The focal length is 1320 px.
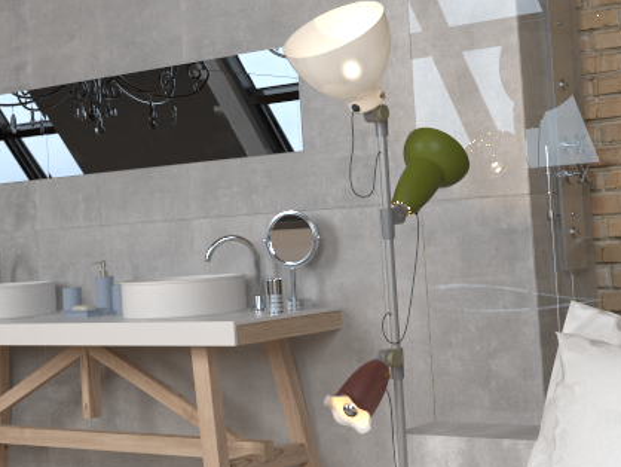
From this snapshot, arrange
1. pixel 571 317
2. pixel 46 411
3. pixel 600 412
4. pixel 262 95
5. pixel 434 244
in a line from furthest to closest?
pixel 46 411 > pixel 262 95 > pixel 434 244 > pixel 571 317 > pixel 600 412

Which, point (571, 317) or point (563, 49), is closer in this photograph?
point (571, 317)

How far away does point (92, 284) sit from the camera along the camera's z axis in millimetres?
5347

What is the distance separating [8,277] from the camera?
567cm

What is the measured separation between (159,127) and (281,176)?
2.06 ft

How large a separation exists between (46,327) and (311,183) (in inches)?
41.5

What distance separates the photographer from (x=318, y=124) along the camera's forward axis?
461 centimetres

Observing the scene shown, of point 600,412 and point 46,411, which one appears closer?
point 600,412

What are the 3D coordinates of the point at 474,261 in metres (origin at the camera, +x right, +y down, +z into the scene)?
(0.44, 0.07, 3.52)

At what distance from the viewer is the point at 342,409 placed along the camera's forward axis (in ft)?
10.5

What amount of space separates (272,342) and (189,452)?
1.57 feet

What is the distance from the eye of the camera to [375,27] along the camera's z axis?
9.92 ft

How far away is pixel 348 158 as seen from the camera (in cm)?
454

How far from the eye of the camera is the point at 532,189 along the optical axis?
3.40 metres

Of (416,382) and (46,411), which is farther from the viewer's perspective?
(46,411)

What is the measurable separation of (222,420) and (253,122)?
1107 millimetres

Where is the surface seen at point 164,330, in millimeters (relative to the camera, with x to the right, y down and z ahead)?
(-474, 314, 4322)

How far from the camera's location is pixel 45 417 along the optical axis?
5.55 metres

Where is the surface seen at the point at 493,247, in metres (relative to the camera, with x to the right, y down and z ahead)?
(0.49, 0.04, 3.48)

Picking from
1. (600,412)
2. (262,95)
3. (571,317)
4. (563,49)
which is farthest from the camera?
(262,95)

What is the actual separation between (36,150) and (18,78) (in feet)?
1.10

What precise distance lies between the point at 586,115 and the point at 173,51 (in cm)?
216

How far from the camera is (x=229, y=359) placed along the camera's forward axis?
4.91 m
